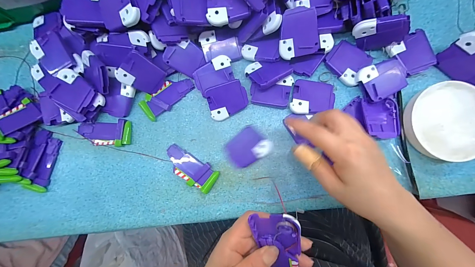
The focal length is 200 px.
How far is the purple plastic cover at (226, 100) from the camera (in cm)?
31.2
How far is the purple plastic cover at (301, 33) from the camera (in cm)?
27.8
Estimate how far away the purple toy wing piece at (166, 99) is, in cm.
32.9
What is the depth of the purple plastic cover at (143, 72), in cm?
30.9
